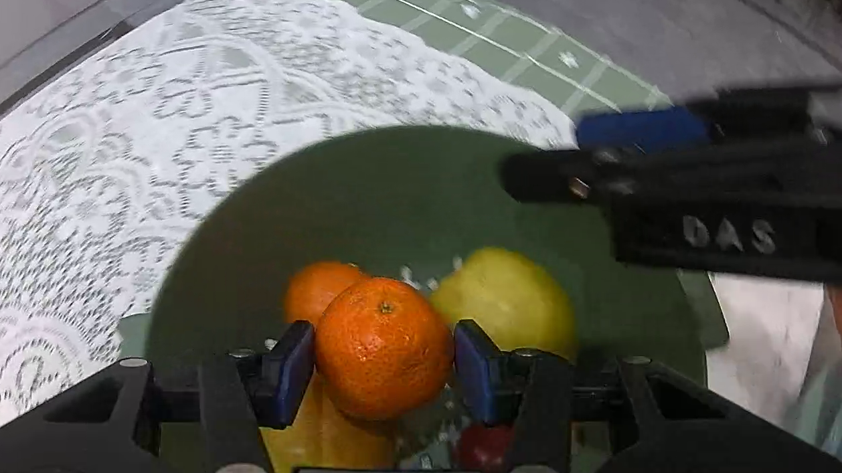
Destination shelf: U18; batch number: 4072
Find the depth of the yellow-green pear seen at 511,296. No need to be exact. Answer in a sentence.
In camera coordinates, the yellow-green pear seen at 511,296 has a depth of 19 cm.
Quick check: the tangerine seen at 384,347 wider than 2 cm? (Y/N)
Y
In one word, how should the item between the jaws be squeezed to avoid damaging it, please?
Gently
How far away does the larger yellow-orange fruit seen at 334,433 sit from the point where this was shot? No need to be exact. Answer in a sentence.
In this image, the depth of the larger yellow-orange fruit seen at 334,433 is roughly 16 cm.
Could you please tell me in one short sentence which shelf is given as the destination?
The destination shelf is U18.
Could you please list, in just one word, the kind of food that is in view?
Fruit
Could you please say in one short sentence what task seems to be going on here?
A gripper is picking up or putting down an orange-coloured fruit in a green bowl.
